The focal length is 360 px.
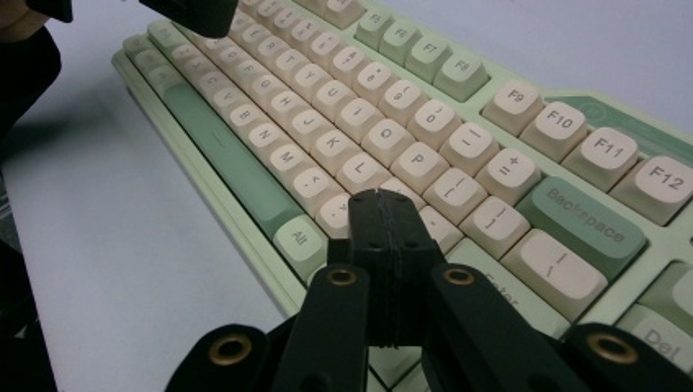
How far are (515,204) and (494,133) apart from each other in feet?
0.108

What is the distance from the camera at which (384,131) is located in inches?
6.04

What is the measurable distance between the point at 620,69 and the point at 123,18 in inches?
14.68

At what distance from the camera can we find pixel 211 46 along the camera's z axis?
0.693ft

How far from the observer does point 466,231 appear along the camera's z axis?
0.129 metres

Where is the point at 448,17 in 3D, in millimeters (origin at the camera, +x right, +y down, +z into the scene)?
(68, -119, 236)

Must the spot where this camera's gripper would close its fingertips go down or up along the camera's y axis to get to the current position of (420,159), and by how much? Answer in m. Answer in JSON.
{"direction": "up", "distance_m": 0.021}

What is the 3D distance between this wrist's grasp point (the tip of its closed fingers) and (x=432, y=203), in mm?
35

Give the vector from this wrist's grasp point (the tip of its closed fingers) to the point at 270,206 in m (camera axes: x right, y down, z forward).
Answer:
(-0.040, -0.002, 0.035)

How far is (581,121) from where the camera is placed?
5.11 inches

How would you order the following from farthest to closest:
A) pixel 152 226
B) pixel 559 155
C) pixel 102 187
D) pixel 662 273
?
1. pixel 102 187
2. pixel 152 226
3. pixel 559 155
4. pixel 662 273

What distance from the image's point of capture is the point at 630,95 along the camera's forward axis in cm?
17.9

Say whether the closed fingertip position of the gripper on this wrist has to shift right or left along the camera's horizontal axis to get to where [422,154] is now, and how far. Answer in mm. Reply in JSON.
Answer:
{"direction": "right", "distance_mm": 22}

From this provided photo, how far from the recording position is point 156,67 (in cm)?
21.3

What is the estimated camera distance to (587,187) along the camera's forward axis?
0.420 ft

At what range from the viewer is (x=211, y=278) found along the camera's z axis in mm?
165

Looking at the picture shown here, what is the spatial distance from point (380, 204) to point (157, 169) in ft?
0.559

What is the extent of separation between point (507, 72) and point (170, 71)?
0.604 ft

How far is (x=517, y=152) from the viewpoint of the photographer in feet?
0.434

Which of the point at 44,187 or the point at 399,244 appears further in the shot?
the point at 44,187

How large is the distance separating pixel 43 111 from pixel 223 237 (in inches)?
7.75

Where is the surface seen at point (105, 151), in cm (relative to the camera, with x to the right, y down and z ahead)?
(-15.2, -2.8, 22.4)

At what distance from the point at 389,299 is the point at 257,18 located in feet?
0.677

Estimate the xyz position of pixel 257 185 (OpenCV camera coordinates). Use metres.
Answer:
(-0.038, -0.004, 0.155)

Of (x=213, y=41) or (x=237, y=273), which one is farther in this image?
(x=213, y=41)

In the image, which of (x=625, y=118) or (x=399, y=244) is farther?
(x=625, y=118)

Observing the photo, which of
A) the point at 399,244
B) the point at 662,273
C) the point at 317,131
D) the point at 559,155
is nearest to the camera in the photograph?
the point at 399,244
